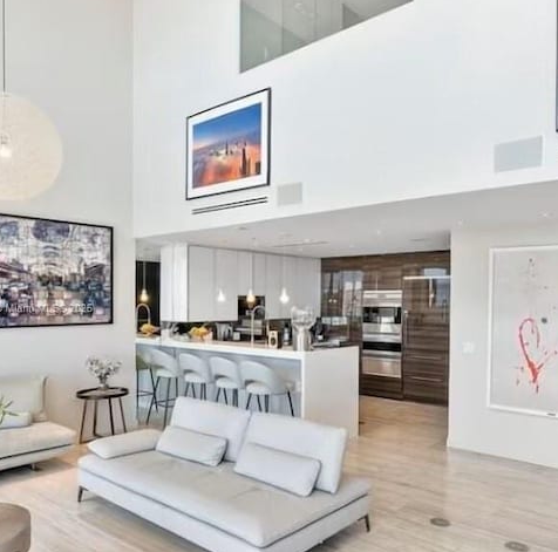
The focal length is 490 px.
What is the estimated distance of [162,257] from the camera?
774cm

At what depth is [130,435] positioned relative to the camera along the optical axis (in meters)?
4.11

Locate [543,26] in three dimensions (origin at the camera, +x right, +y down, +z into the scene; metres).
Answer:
(1.78, -1.68, 3.31)

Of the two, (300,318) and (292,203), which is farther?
(300,318)

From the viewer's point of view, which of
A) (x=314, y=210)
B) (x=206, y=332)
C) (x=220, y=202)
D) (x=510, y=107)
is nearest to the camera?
(x=510, y=107)

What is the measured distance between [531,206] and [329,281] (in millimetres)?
5673

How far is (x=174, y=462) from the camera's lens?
370 centimetres

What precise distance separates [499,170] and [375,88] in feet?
4.47

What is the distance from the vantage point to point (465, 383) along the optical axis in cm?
518

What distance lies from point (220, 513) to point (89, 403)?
390cm

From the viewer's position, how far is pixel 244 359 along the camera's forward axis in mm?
6068

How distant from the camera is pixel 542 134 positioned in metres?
3.27

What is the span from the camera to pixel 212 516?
9.23 ft

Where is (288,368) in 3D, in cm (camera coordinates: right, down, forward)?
(12, 112, 585)

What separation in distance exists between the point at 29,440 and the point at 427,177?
4.29 metres

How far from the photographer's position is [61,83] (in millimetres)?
6014

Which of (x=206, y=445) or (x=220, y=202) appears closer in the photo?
(x=206, y=445)

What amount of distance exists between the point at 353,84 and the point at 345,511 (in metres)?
3.47

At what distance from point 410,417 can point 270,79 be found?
15.8 feet

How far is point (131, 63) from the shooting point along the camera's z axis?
6.69 meters

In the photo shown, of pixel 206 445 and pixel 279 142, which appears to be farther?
pixel 279 142

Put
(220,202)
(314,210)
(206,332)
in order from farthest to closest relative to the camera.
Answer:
(206,332) > (220,202) > (314,210)

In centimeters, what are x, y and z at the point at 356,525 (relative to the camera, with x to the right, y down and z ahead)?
(57, 182, 343)
